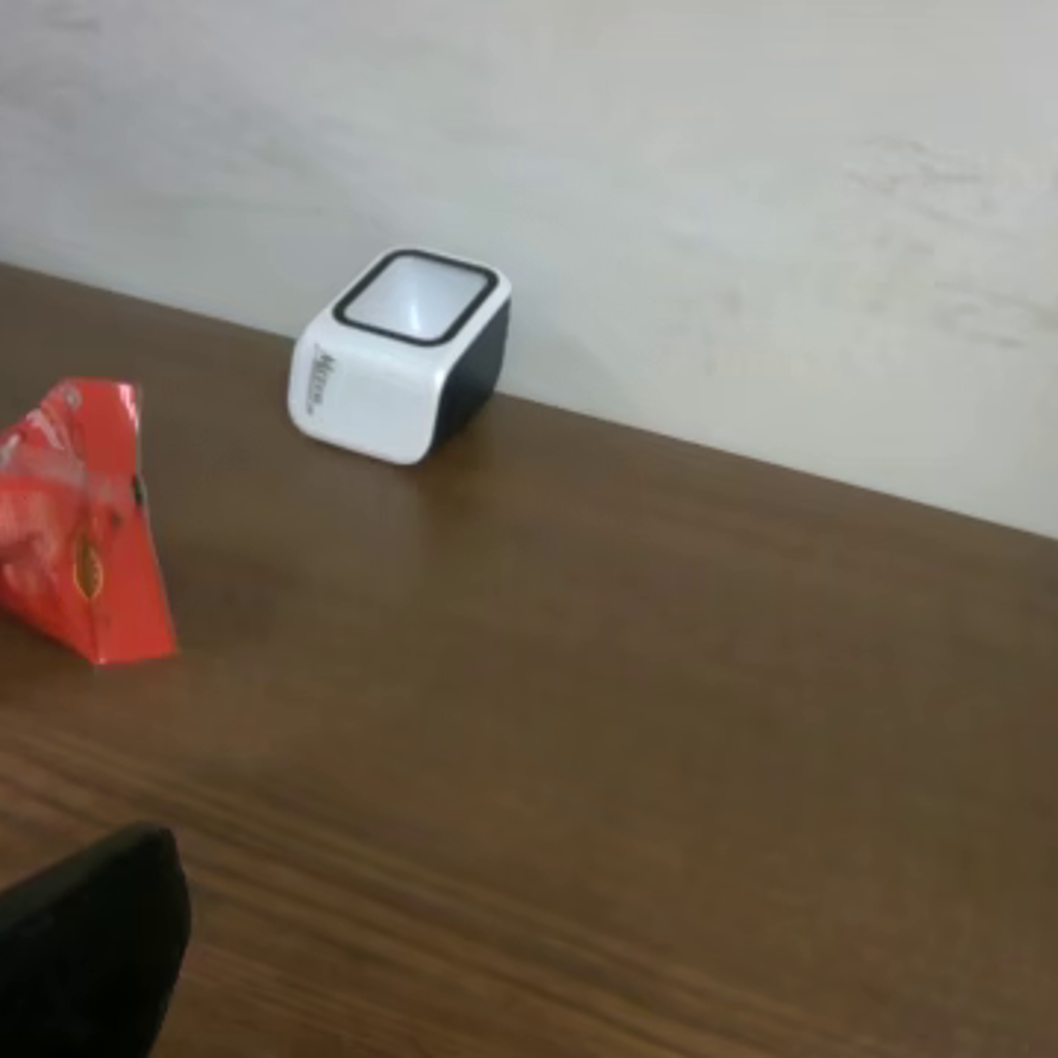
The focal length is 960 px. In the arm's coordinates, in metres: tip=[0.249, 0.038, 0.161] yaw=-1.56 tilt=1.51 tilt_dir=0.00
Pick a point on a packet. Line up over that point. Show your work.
Packet: at (10, 518)
Spot straight below the gripper: below the image
Offset right in the image ≈ -0.196 m
Offset up in the image ≈ 0.209 m
Image right, in the arm's axes = (cos(yaw), sin(yaw)) = (cos(-1.56), sin(-1.56)) = (0.011, -1.000)
Image up, in the arm's axes = (-sin(yaw), cos(yaw)) = (1.000, 0.011)
Move = offset right × image right + offset up × image up = -0.196 × (0.011, -1.000) + 0.209 × (1.000, 0.011) = (0.207, 0.198) m
Goal = tip + move = (0.249, 0.038) + (0.207, 0.198) = (0.456, 0.236) m
Length of the move = √(0.207² + 0.198²) = 0.286 m
Lined up already (within 0.02 m)? 0.286 ≥ 0.02, so no
